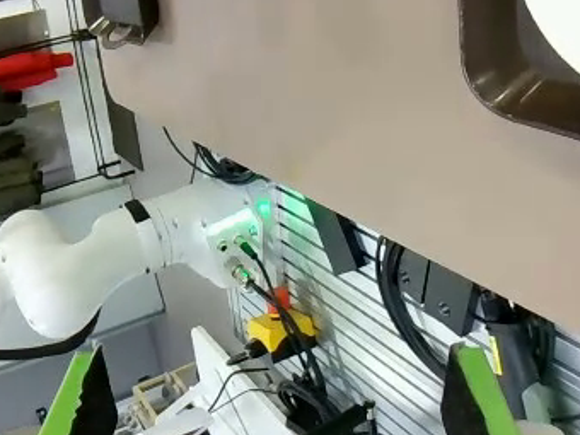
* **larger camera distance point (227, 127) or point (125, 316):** point (125, 316)
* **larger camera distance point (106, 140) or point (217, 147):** point (106, 140)
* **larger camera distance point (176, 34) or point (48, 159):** point (48, 159)
